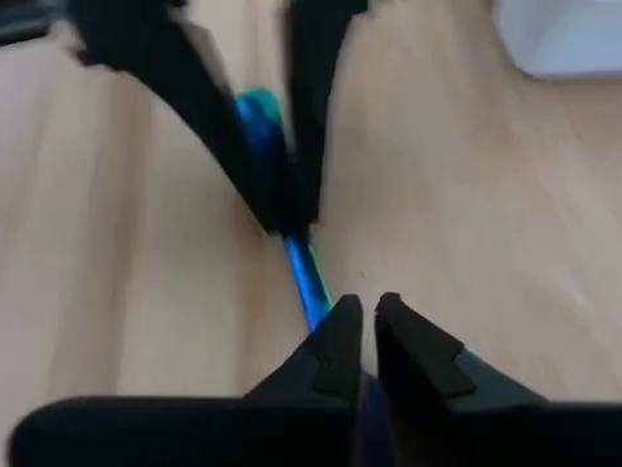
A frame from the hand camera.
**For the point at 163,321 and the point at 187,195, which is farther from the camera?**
point at 187,195

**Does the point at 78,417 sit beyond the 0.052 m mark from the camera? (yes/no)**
no

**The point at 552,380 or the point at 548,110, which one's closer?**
point at 552,380

